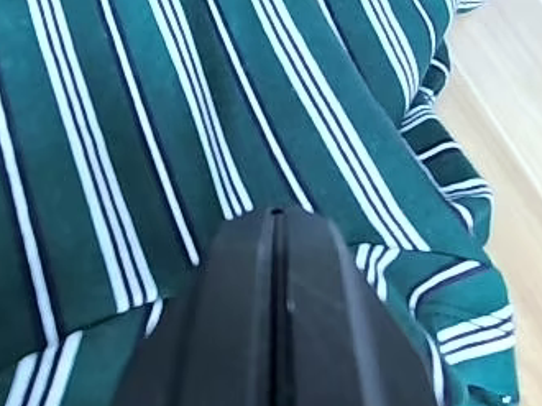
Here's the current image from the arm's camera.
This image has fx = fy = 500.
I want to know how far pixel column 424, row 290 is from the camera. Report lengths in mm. 140 millimetres
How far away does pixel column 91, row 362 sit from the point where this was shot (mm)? 107 millimetres
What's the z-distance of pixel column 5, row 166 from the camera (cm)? 11.7 centimetres
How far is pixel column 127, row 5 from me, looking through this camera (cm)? 14.2 centimetres
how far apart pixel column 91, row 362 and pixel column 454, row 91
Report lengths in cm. 20.7 centimetres
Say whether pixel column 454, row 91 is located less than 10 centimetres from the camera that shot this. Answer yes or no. No
